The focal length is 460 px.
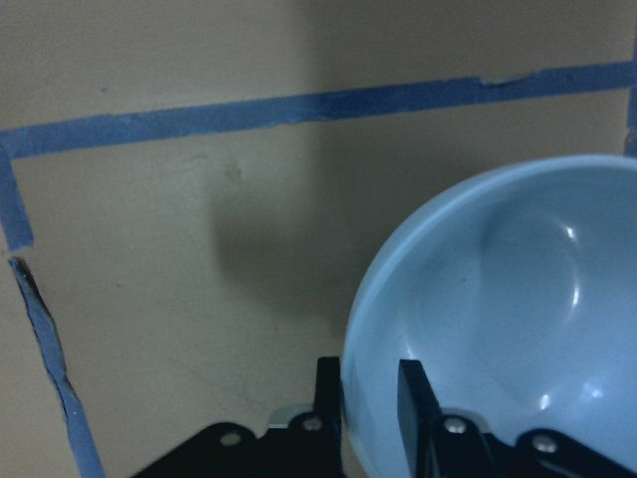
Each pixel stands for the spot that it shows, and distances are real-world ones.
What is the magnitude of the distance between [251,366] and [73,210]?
0.305ft

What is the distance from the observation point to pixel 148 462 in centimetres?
20.7

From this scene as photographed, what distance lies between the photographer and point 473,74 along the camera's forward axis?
0.166 metres

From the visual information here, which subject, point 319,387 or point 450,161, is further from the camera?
point 450,161

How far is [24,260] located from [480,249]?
174 mm

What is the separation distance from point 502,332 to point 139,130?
0.534ft

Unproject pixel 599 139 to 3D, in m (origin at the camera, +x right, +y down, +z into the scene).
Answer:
(0.108, -0.039, 0.178)

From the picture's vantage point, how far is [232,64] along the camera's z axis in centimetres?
15.9

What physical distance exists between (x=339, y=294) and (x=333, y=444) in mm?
86

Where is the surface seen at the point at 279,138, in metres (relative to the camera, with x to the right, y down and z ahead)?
(-0.015, -0.037, 0.168)

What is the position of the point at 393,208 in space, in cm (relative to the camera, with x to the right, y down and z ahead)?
(2.8, -1.3, 17.9)

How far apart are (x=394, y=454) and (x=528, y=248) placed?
9.3 centimetres

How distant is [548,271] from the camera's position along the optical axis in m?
0.184

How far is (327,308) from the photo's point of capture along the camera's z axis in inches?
7.48

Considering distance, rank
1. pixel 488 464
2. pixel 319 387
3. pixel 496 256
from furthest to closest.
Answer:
pixel 496 256 > pixel 319 387 > pixel 488 464

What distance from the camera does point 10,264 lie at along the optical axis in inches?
6.83

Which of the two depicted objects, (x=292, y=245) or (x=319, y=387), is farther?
(x=292, y=245)

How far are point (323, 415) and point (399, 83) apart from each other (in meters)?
0.115

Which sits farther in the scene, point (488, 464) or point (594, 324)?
point (594, 324)

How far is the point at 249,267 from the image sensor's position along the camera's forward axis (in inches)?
7.16

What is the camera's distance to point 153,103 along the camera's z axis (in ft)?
0.526

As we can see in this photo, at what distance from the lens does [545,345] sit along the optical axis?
0.192 m

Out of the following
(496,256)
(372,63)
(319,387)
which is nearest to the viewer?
(319,387)
